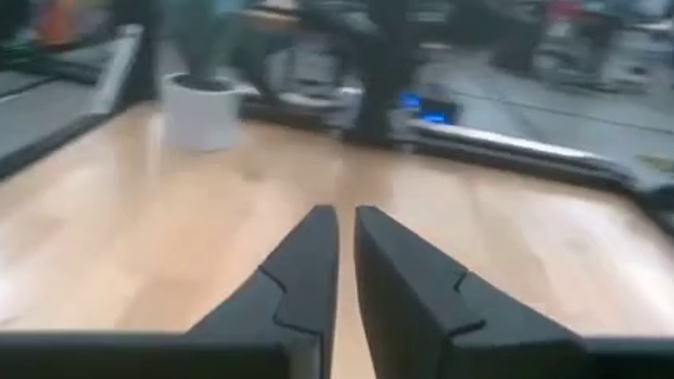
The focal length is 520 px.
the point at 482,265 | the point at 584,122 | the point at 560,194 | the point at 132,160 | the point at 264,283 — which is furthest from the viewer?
the point at 584,122

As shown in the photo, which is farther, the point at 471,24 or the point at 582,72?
the point at 582,72

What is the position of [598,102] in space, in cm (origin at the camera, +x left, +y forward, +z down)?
(-241.7, 495.2, -82.0)

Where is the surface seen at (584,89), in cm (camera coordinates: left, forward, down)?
(-236.5, 510.6, -97.0)

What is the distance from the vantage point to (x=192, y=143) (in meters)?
0.61

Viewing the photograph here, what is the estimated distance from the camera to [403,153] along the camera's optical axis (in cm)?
75.3

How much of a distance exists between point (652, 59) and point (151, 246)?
18.224 ft

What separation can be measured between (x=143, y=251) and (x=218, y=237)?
0.07 metres

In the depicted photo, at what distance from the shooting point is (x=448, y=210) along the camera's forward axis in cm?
60.1

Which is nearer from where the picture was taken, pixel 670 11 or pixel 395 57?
pixel 395 57

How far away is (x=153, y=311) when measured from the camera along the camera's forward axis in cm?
34.8

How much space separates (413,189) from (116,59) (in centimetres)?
44.6

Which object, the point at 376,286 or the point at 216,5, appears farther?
the point at 216,5

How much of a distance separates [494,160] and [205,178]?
16.81 inches

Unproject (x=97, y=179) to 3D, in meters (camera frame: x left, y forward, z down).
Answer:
(0.242, 0.500, -0.009)

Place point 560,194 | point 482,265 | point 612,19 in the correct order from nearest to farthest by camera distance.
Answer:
point 482,265 < point 560,194 < point 612,19

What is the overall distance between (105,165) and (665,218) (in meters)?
0.67

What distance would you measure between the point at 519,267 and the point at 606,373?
0.50 metres

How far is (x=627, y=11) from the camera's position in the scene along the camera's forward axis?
4.79m

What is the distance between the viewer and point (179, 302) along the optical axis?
1.194ft

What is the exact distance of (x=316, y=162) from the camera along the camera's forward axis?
656 millimetres

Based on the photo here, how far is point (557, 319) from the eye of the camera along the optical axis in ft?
1.46

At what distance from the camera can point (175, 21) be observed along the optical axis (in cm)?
56.9
